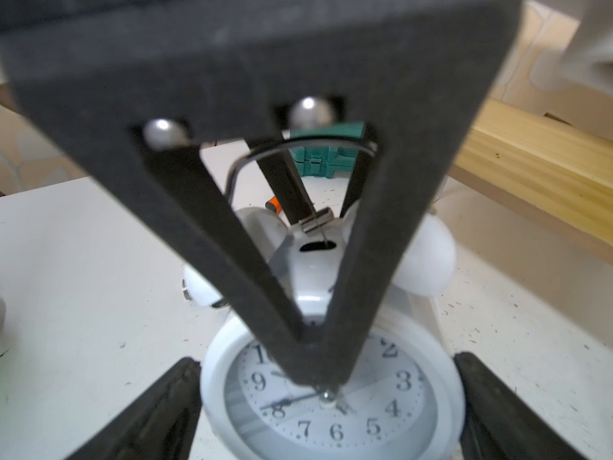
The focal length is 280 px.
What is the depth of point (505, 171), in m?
0.21
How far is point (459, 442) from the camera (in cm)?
8.5
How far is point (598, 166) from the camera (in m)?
0.24
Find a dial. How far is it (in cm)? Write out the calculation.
Position in the image: (329, 419)
Endpoints: (246, 397), (422, 390)
Span in the image = √((422 − 246)² + (397 − 390)²) = 176 px
True span ≈ 5.9 cm
Depth = focal length × true span / span in the image = 280 × 5.9 / 176 = 9.4 cm
